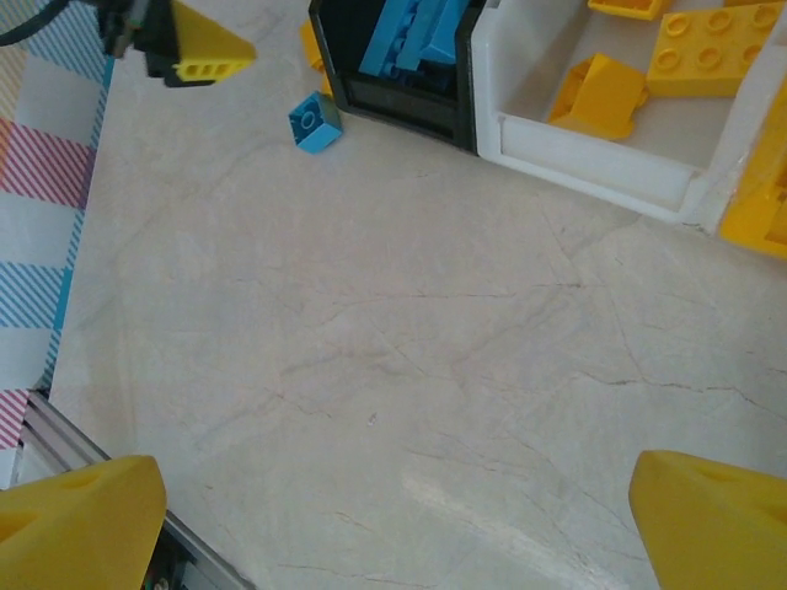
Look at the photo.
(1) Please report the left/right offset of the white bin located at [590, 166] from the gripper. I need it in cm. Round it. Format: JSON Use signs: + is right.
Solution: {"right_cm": 9}
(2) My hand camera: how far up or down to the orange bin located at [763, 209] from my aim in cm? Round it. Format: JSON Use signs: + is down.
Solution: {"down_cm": -2}
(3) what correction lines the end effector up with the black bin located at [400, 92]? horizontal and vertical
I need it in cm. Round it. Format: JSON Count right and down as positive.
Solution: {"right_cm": 0, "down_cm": -6}
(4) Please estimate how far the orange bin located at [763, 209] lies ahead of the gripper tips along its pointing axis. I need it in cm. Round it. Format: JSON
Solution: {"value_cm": 11}
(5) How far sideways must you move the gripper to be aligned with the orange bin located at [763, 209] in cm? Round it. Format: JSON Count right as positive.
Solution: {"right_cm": 14}
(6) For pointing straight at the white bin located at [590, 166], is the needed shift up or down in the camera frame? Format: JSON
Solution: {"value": "up"}
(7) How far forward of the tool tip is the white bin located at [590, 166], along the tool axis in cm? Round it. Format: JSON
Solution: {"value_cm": 15}
